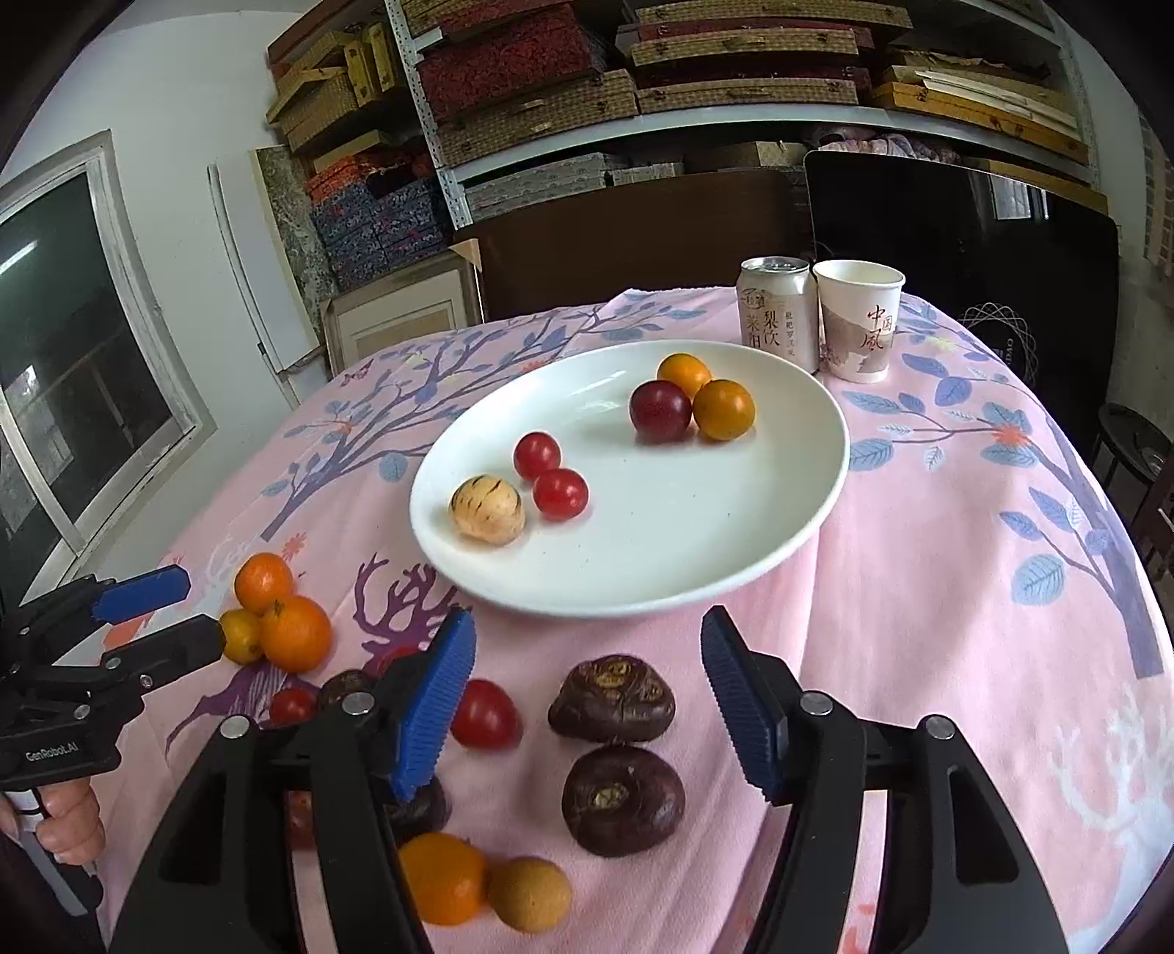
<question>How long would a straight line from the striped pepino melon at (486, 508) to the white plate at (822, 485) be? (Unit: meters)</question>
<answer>0.162</answer>
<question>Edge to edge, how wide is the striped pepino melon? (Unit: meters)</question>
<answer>0.041</answer>
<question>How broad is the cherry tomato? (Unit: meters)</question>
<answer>0.028</answer>
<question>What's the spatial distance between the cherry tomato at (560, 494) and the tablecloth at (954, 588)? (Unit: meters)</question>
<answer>0.201</answer>
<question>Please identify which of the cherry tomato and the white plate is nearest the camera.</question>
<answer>white plate</answer>
